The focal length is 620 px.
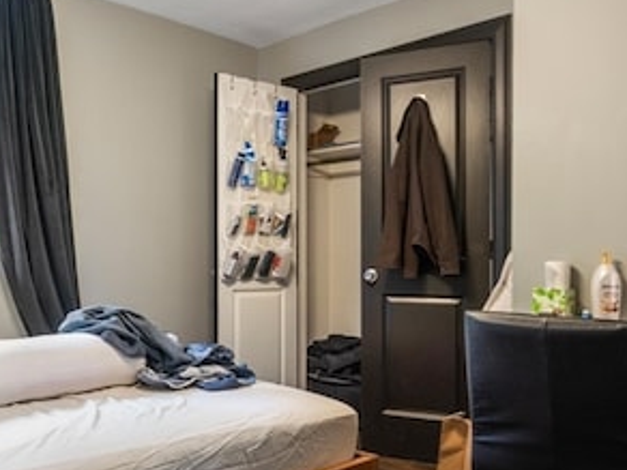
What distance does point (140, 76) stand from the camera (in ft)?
11.6

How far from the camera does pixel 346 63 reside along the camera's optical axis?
392 centimetres

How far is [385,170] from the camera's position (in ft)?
11.6

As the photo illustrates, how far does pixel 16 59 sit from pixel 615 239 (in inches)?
106

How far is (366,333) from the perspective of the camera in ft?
11.7

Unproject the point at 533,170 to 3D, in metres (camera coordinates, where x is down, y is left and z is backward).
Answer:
(-0.25, -0.87, -2.85)

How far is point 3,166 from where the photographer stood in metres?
2.76

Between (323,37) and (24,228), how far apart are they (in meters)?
2.23

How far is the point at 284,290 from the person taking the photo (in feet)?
13.1

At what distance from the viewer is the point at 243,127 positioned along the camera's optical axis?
379 cm

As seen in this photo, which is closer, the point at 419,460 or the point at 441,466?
the point at 441,466

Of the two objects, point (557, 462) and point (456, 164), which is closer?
point (557, 462)

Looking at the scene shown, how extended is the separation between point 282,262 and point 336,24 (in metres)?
1.48

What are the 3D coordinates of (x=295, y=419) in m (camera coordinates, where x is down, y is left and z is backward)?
(0.63, 0.07, -2.10)

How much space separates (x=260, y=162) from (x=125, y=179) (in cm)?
86

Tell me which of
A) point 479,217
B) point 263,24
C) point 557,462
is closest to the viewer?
point 557,462

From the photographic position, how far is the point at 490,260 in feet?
10.8

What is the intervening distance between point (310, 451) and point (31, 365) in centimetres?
103

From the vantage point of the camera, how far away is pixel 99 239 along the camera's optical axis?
3256 millimetres

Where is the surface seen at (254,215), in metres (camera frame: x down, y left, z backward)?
(-0.11, 0.38, -3.80)

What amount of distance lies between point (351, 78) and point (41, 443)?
2999mm

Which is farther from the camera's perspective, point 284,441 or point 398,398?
point 398,398

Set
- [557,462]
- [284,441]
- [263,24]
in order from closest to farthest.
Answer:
[557,462] → [284,441] → [263,24]
